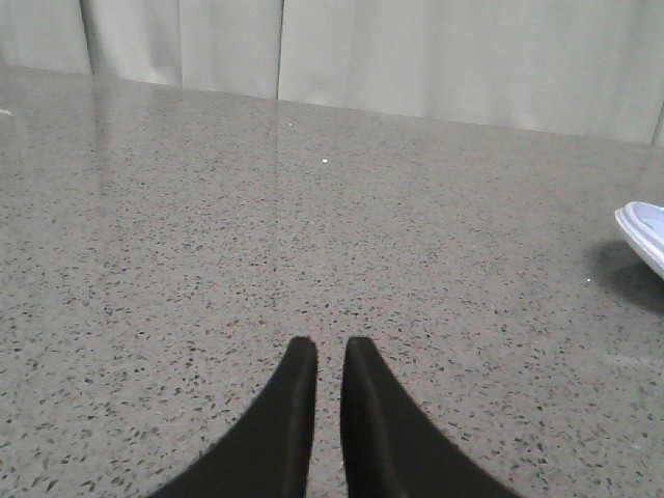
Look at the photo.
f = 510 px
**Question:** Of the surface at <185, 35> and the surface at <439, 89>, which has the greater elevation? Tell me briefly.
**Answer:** It's the surface at <185, 35>.

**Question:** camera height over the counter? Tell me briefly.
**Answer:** It's 15.4 cm up.

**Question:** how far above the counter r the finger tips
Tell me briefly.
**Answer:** I'd estimate 7.1 cm.

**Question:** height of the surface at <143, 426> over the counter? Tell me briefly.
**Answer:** Its height is 0.0 cm.

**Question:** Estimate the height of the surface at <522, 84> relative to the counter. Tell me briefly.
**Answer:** Its height is 4.8 cm.

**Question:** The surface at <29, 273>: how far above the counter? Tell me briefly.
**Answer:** Its height is 0.0 cm.

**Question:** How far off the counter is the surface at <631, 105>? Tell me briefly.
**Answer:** It's 3.9 cm up.

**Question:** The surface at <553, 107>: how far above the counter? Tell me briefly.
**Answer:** Its height is 2.6 cm.

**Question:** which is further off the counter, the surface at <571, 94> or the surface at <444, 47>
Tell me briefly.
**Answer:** It's the surface at <444, 47>.

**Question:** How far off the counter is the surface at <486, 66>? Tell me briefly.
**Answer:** It's 6.3 cm up.

